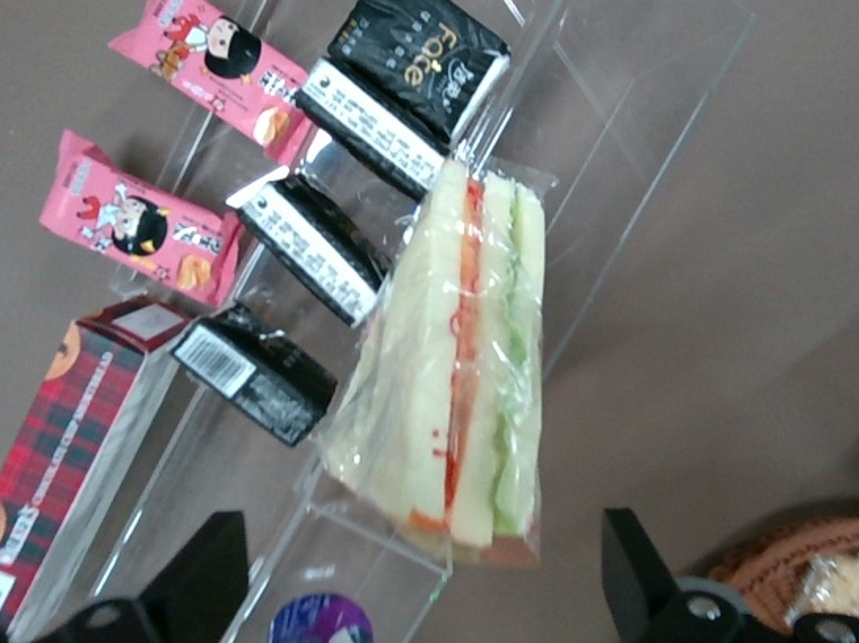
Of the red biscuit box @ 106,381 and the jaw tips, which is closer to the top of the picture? the red biscuit box @ 106,381
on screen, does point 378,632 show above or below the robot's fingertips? below
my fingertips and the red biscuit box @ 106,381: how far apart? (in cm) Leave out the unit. 23.5
